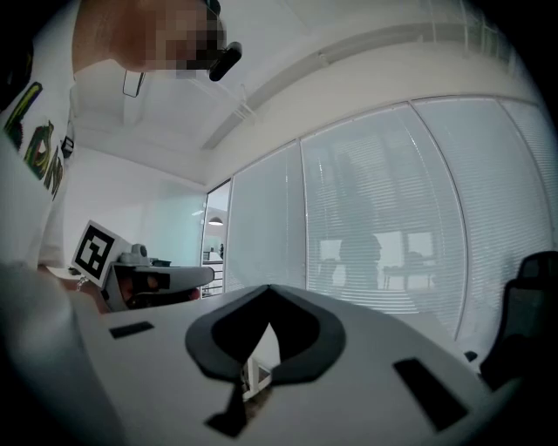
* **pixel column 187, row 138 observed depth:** 2.1 m.
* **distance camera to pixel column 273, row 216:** 1.2 m.
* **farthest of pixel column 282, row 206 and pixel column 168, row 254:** Pixel column 168, row 254.
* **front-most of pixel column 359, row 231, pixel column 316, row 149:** Pixel column 359, row 231.
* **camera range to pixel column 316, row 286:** 0.9 m.
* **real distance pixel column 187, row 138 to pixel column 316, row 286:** 3.3 m.
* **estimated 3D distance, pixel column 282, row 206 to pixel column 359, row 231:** 0.7 m.
